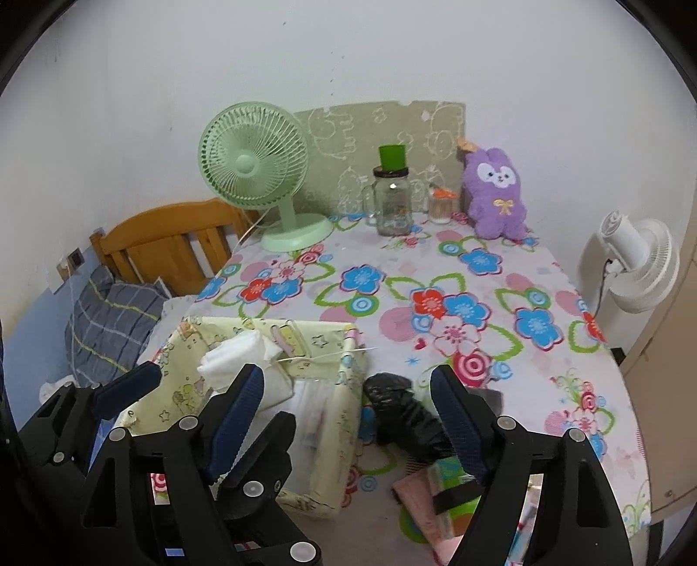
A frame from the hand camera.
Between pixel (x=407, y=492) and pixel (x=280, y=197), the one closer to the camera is pixel (x=407, y=492).
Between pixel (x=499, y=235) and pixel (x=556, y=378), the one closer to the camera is pixel (x=556, y=378).
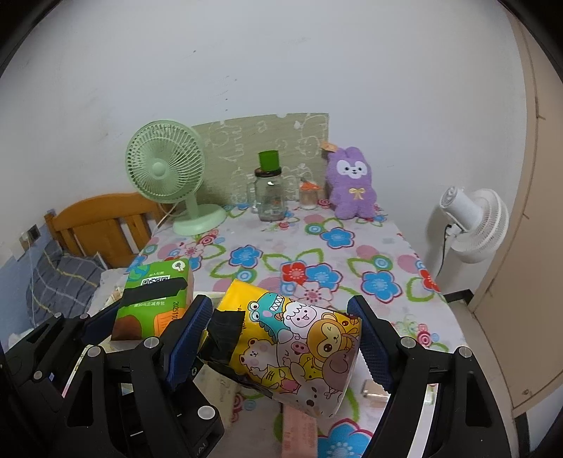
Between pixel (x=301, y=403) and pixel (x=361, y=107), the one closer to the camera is pixel (x=301, y=403).
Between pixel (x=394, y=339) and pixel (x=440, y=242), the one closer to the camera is pixel (x=394, y=339).
